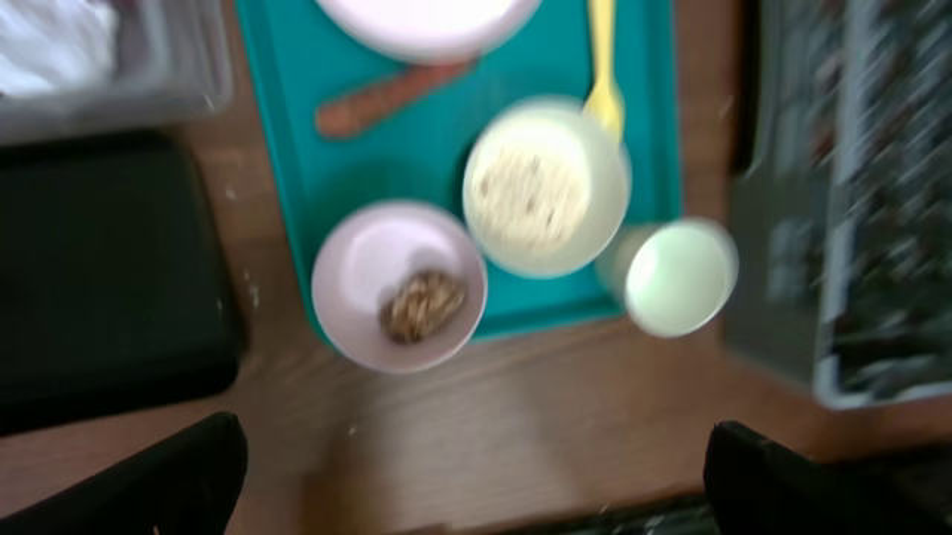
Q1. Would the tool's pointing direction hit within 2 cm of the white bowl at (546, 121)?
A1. Nope.

